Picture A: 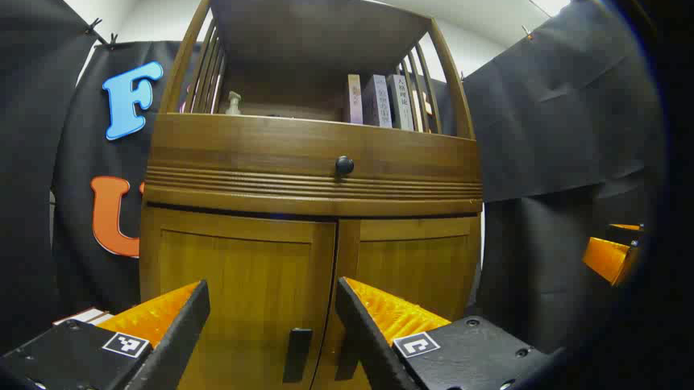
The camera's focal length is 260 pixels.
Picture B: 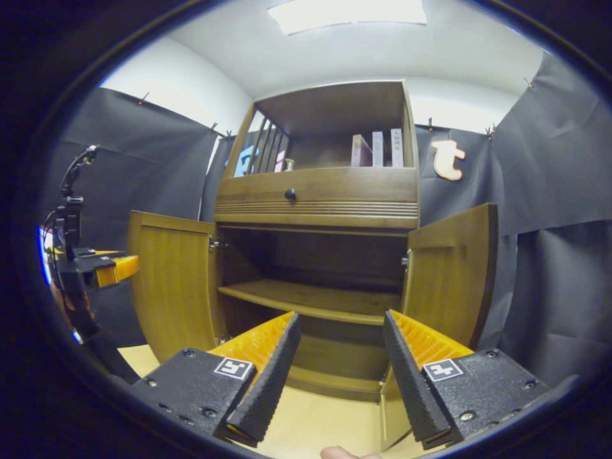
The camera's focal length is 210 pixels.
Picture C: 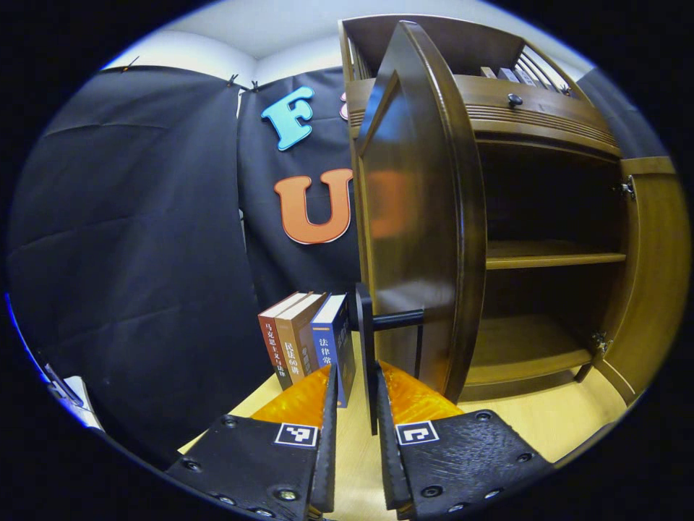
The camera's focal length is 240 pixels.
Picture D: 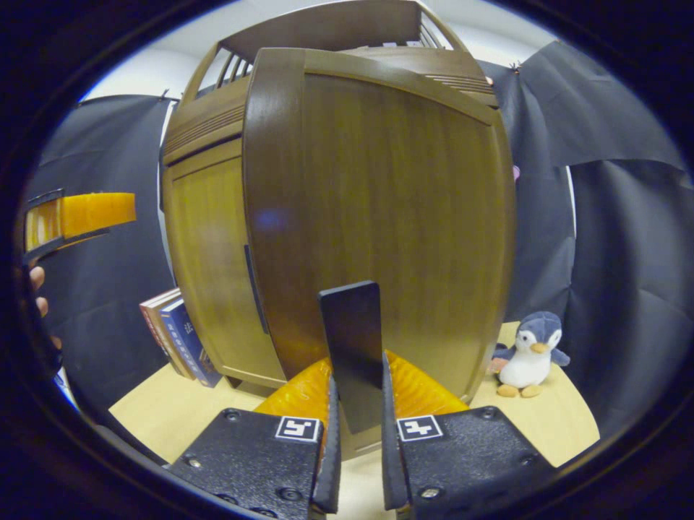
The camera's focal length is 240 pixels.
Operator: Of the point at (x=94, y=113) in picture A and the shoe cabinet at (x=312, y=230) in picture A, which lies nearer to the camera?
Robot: The shoe cabinet at (x=312, y=230) in picture A.
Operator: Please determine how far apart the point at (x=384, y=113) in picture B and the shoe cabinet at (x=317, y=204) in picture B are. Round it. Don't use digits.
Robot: Fifty-eight centimetres.
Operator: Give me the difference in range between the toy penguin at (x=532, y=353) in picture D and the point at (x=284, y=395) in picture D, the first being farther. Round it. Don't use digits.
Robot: Twenty-four centimetres.
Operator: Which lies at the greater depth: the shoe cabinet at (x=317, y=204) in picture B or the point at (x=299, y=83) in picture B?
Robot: The point at (x=299, y=83) in picture B.
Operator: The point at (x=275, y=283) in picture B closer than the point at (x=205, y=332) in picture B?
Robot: No.
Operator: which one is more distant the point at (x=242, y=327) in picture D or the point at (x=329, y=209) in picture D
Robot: The point at (x=242, y=327) in picture D.
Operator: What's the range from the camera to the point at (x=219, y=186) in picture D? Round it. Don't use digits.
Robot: Twenty-eight centimetres.
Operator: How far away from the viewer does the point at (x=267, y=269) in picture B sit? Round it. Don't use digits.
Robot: Eighty-one centimetres.
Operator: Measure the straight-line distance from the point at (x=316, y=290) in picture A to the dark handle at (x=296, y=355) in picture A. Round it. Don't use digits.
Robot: Thirteen centimetres.
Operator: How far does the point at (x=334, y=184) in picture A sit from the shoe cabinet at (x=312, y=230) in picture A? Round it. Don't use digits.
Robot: Seven centimetres.
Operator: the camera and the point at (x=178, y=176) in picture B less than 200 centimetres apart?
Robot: Yes.
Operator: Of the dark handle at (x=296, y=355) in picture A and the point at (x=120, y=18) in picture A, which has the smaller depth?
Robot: The dark handle at (x=296, y=355) in picture A.
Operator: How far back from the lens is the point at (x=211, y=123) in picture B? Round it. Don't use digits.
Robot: One hundred thirty-nine centimetres.
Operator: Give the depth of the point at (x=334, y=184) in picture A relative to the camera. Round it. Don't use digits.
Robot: Thirty-three centimetres.
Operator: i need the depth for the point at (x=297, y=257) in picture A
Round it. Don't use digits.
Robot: Thirty-two centimetres.
